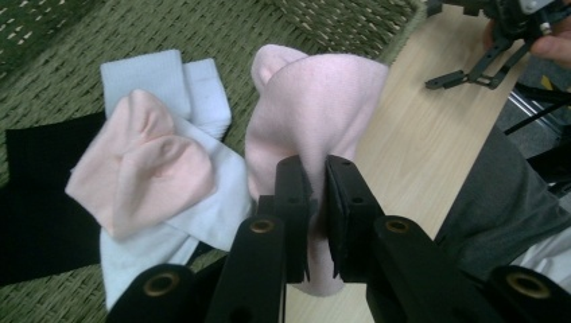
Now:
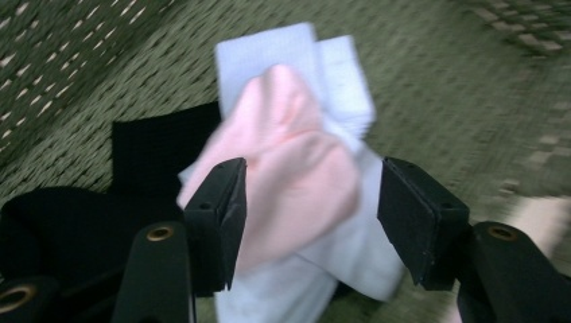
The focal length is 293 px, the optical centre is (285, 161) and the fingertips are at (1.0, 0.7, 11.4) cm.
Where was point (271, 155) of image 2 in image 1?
[132, 154]
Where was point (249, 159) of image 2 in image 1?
[119, 157]
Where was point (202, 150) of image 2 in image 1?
[84, 151]
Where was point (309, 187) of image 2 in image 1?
[170, 175]
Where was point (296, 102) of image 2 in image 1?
[151, 117]
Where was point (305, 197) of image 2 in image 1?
[167, 182]
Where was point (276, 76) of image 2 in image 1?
[136, 98]
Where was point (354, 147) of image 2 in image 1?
[211, 144]
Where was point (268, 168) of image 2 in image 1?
[131, 163]
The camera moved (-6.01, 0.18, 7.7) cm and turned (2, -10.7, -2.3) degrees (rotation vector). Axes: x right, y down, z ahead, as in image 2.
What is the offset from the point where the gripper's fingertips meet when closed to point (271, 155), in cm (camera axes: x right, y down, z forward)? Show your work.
Same point in image 1: (132, 154)
Lens distortion: small
Corrected for the turn = (132, 154) rotated by (-2, 10.7, 2.3) degrees = (196, 160)
Disparity in x = 196 - 271 = -75 px
Pixels from centre = 196 - 285 = -89 px
Depth = (focal length * move right - pixels from centre * move ahead) / disparity = (293 * (-6.01) - (-89) * 7.7) / (-75) = (-1760.93 - (-685.3)) / (-75) = -1075.63 / (-75) = 14.3 cm
Right of the camera = (x - centre x) * depth / focal length = (271 - 285) * 14.3 / 293 = -0.7 cm
Down from the camera = (y - centre y) * depth / focal length = (155 - 161) * 14.3 / 293 = -0.3 cm
Offset = (right, down, depth) - fingertips = (-0.7, -0.3, 14.3) - (1.0, 0.7, 11.4) = (-1.7, -1.0, 2.9) cm
Would closing now pinch that exact spot? no
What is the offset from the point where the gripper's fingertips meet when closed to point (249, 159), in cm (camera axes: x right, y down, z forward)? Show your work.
Same point in image 1: (119, 157)
Lens distortion: small
Corrected for the turn = (119, 157) rotated by (-2, 10.7, 2.3) degrees = (185, 162)
Disparity in x = 185 - 249 = -64 px
Pixels from centre = 185 - 285 = -100 px
Depth = (focal length * move right - pixels from centre * move ahead) / disparity = (293 * (-6.01) - (-100) * 7.7) / (-64) = (-1760.93 - (-770)) / (-64) = -990.93 / (-64) = 15.5 cm
Right of the camera = (x - centre x) * depth / focal length = (249 - 285) * 15.5 / 293 = -1.9 cm
Down from the camera = (y - centre y) * depth / focal length = (159 - 161) * 15.5 / 293 = -0.1 cm
Offset = (right, down, depth) - fingertips = (-1.9, -0.1, 15.5) - (1.0, 0.7, 11.4) = (-2.9, -0.8, 4.1) cm
Would closing now pinch that exact spot? no
